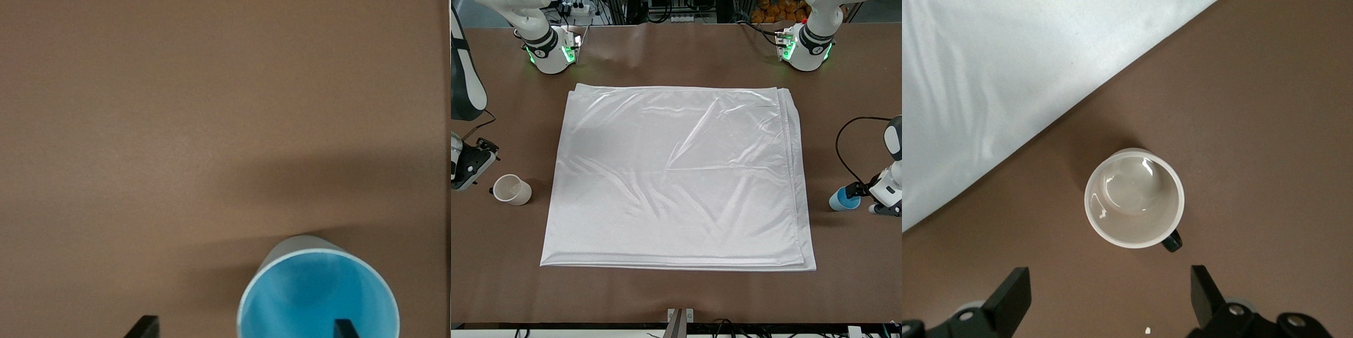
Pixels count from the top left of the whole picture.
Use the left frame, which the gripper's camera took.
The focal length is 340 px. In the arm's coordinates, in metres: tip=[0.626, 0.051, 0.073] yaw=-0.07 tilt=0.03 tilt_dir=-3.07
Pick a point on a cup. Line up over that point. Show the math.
Cup: at (308, 309)
Spot straight below the gripper: (246, 334)
Gap right in the image ≈ 0.036 m
Gap up in the image ≈ -0.016 m, after correcting for the viewing angle (in raw pixels, the point is above the landing spot)
Image right, in the arm's axes = (cos(yaw), sin(yaw)) = (cos(-0.07), sin(-0.07)) = (0.998, -0.070)
Image up, in the arm's axes = (-sin(yaw), cos(yaw)) = (0.070, 0.998)
Move = gap right × image right + gap up × image up = 0.036 × (0.998, -0.070) + (-0.016) × (0.070, 0.998) = (0.035, -0.018) m
Goal = tip + move = (0.626, 0.051) + (0.035, -0.018) = (0.661, 0.033) m
Length of the move = √(0.035² + (-0.018)²) = 0.039 m
Lined up before the move (within 0.02 m)? 0.039 ≥ 0.02, so no
